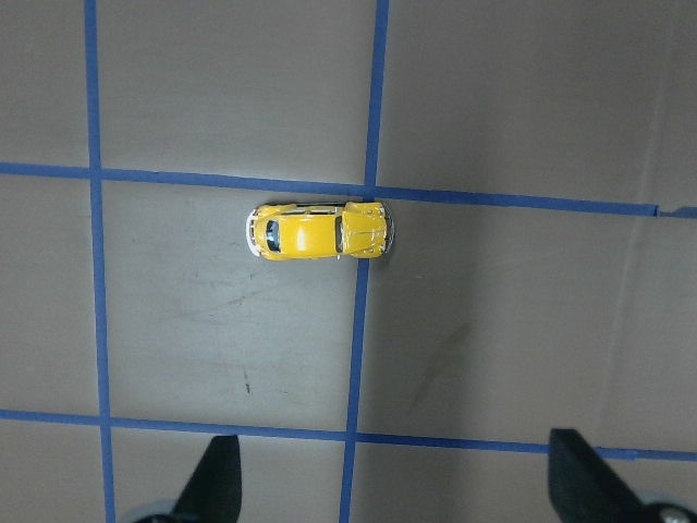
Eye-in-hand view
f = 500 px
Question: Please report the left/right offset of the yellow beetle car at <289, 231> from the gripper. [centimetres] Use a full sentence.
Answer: Measured left/right from the fingertips, the yellow beetle car at <289, 231> sits 6.5 cm to the left.

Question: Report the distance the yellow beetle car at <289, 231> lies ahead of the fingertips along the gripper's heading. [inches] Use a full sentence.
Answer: To be level with the yellow beetle car at <289, 231>, the gripper must still advance 10.2 in.

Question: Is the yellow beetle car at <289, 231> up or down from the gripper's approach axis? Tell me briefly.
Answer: Move the gripper up.

